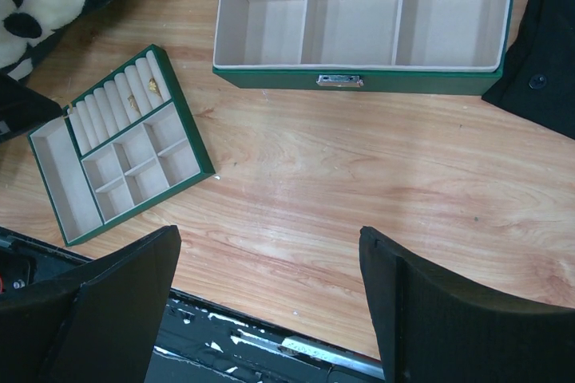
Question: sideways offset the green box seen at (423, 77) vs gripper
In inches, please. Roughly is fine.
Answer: right: 4

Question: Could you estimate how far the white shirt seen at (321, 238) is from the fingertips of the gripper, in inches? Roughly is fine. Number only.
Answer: no white shirt visible

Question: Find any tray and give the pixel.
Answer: (52, 191)

